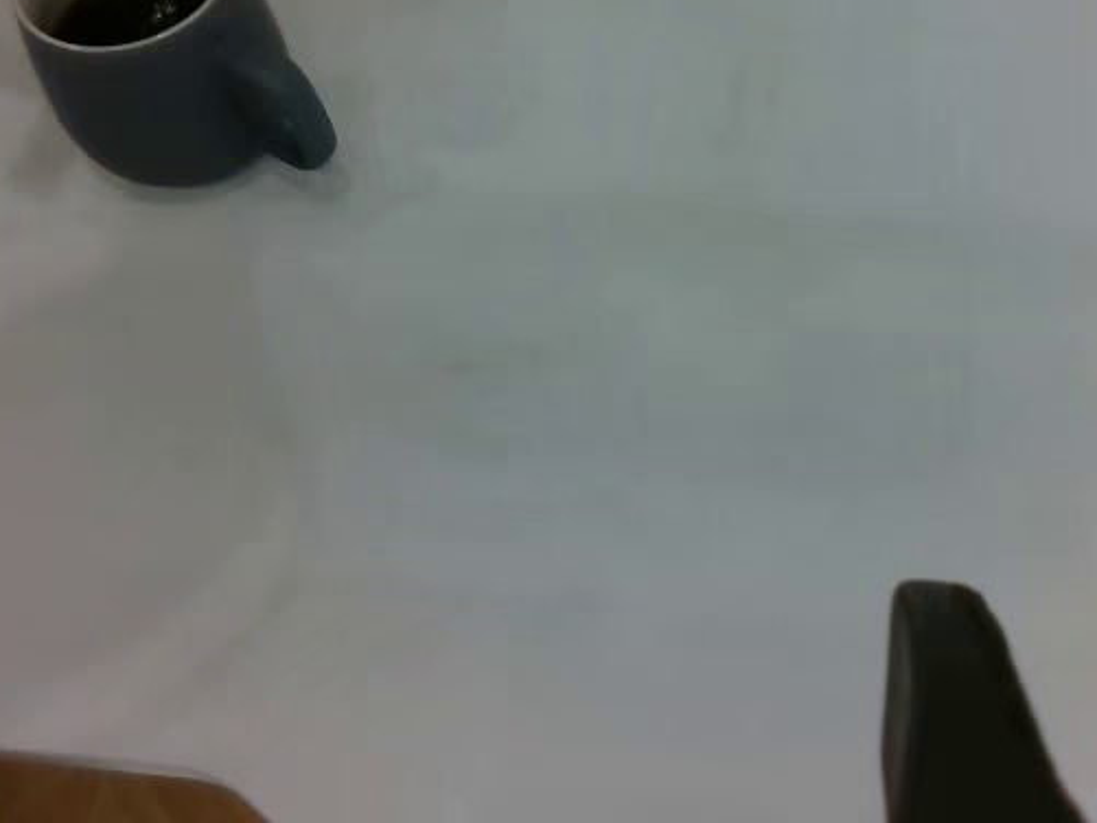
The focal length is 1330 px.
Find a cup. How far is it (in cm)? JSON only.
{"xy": [174, 110], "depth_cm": 53.6}
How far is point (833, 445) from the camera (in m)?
0.528
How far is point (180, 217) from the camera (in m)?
0.573
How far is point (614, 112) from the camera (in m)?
0.605
